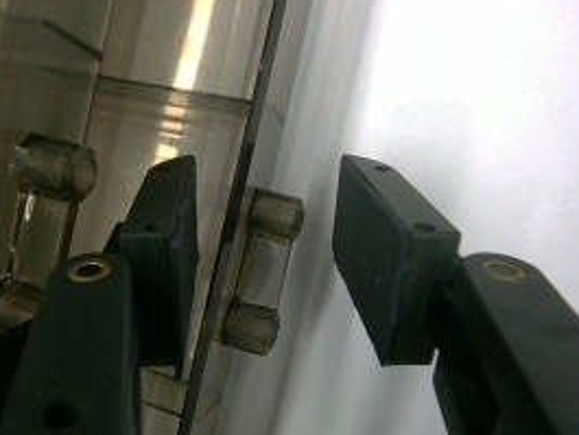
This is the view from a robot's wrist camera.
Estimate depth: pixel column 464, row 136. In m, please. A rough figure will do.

0.12 m

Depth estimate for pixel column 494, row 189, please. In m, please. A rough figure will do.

0.12 m

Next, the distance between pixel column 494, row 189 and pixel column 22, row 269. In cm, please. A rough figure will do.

10 cm

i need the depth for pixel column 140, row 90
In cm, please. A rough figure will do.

13 cm

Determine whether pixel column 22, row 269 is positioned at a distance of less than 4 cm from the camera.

No

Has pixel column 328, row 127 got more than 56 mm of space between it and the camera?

Yes

